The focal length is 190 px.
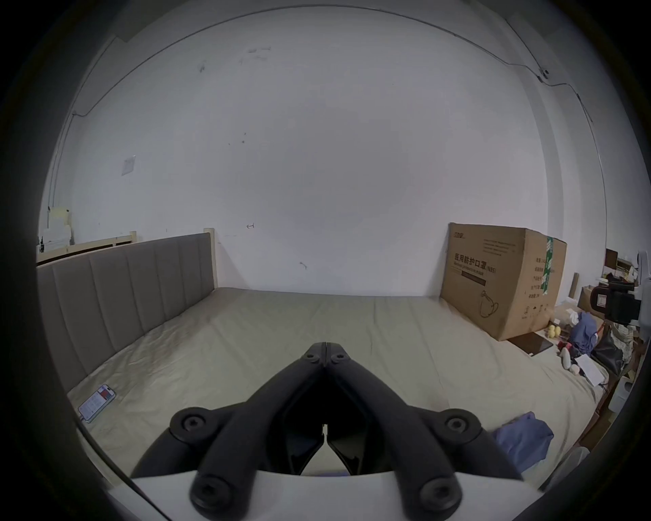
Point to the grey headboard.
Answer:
(122,286)

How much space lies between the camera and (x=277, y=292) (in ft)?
3.692

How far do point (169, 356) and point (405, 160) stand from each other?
4.814ft

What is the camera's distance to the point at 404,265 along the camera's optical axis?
112.7 centimetres

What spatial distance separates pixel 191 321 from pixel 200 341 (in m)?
0.181

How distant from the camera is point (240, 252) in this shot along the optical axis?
111.8 centimetres

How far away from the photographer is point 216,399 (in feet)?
1.115

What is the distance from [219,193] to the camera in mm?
1046

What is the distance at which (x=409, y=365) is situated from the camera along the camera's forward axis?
51.3cm

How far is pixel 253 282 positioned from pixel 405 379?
100.2cm

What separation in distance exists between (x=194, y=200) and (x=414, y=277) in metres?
1.535

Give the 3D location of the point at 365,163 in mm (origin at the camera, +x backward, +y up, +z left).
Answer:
(-1013, 567, -228)

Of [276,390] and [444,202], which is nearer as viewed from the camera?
[276,390]

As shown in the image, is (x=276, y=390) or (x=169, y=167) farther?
(x=169, y=167)

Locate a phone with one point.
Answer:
(96, 402)

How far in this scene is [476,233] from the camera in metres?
0.814

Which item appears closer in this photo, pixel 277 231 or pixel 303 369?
pixel 303 369

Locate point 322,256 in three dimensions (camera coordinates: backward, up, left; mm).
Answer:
(-1121, 24, 22)

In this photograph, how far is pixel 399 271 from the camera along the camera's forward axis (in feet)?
3.720
